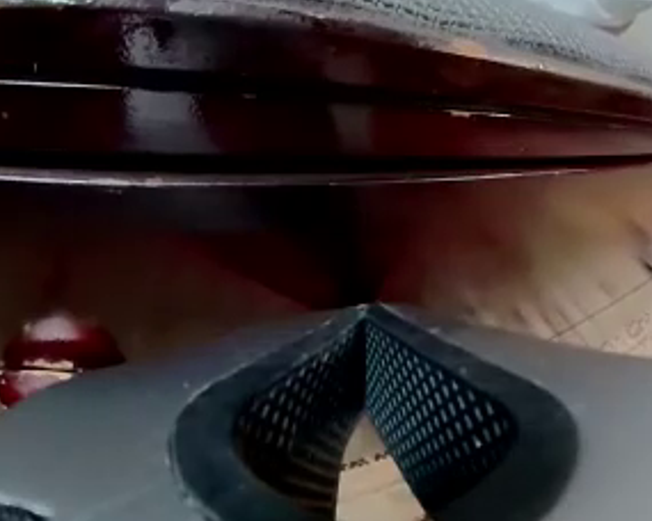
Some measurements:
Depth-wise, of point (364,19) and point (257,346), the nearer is point (364,19).
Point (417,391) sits 9 cm from the camera.
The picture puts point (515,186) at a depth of 11 cm.
